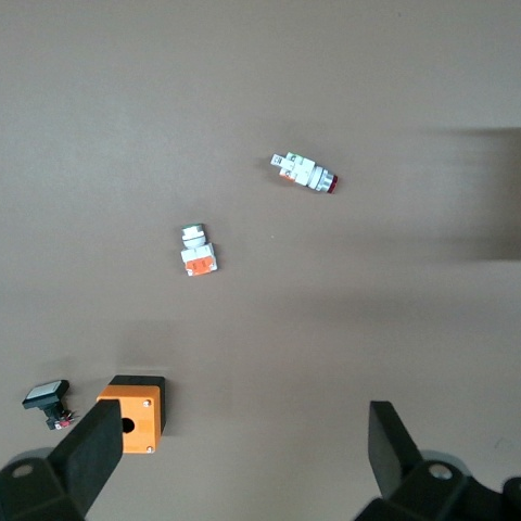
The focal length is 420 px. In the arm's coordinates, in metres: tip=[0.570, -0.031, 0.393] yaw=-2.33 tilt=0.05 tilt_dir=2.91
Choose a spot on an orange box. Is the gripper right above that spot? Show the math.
Orange box: at (135, 411)
Where the gripper would land: (256, 273)
Offset right in the picture ≈ -0.154 m
Offset up in the picture ≈ -0.163 m
Picture right, in the arm's axes = (cos(yaw), sin(yaw)) = (cos(-2.33), sin(-2.33)) = (-0.688, -0.725)
Picture up, in the arm's axes = (-sin(yaw), cos(yaw)) = (0.725, -0.688)
Move = offset right × picture right + offset up × picture up = -0.154 × (-0.688, -0.725) + (-0.163) × (0.725, -0.688) = (-0.012, 0.224) m
New position = tip + move = (0.570, -0.031) + (-0.012, 0.224) = (0.558, 0.193) m
Distance to move = √((-0.012)² + 0.224²) = 0.224 m
Lined up (within 0.02 m)? 0.224 ≥ 0.02, so no
